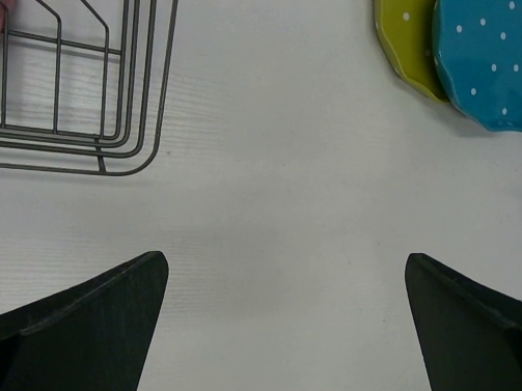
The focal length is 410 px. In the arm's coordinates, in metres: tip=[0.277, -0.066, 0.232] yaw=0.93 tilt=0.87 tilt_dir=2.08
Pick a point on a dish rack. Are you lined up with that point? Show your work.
Dish rack: pixel (128, 82)
Going straight down, the gripper lands at: (183, 207)
Gap right in the picture ≈ -0.041 m
Gap up in the picture ≈ 0.099 m
Picture right, in the arm's axes = (cos(yaw), sin(yaw)) = (cos(0.93), sin(0.93)) = (0.598, 0.802)
Picture up, in the arm's axes = (-sin(yaw), cos(yaw)) = (-0.802, 0.598)
Move = gap right × picture right + gap up × picture up = -0.041 × (0.598, 0.802) + 0.099 × (-0.802, 0.598) = (-0.104, 0.026) m
Goal = tip + move = (0.277, -0.066) + (-0.104, 0.026) = (0.173, -0.040) m
Length of the move = √((-0.104)² + 0.026²) = 0.107 m
Lined up (within 0.02 m)? 0.107 ≥ 0.02, so no
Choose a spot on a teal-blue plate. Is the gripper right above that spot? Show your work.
Teal-blue plate: pixel (504, 40)
Going straight down, the gripper lands at: (183, 207)
Gap right in the picture ≈ 0.327 m
Gap up in the picture ≈ 0.169 m
Picture right, in the arm's axes = (cos(yaw), sin(yaw)) = (cos(0.93), sin(0.93)) = (0.598, 0.802)
Picture up, in the arm's axes = (-sin(yaw), cos(yaw)) = (-0.802, 0.598)
Move = gap right × picture right + gap up × picture up = 0.327 × (0.598, 0.802) + 0.169 × (-0.802, 0.598) = (0.060, 0.363) m
Goal = tip + move = (0.277, -0.066) + (0.060, 0.363) = (0.337, 0.297) m
Length of the move = √(0.060² + 0.363²) = 0.368 m
Lined up (within 0.02 m)? 0.368 ≥ 0.02, so no
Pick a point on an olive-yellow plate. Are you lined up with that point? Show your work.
Olive-yellow plate: pixel (406, 20)
Going straight down, the gripper lands at: (183, 207)
Gap right in the picture ≈ 0.212 m
Gap up in the picture ≈ 0.178 m
Picture right, in the arm's axes = (cos(yaw), sin(yaw)) = (cos(0.93), sin(0.93)) = (0.598, 0.802)
Picture up, in the arm's axes = (-sin(yaw), cos(yaw)) = (-0.802, 0.598)
Move = gap right × picture right + gap up × picture up = 0.212 × (0.598, 0.802) + 0.178 × (-0.802, 0.598) = (-0.016, 0.276) m
Goal = tip + move = (0.277, -0.066) + (-0.016, 0.276) = (0.261, 0.210) m
Length of the move = √((-0.016)² + 0.276²) = 0.276 m
Lined up (within 0.02 m)? 0.276 ≥ 0.02, so no
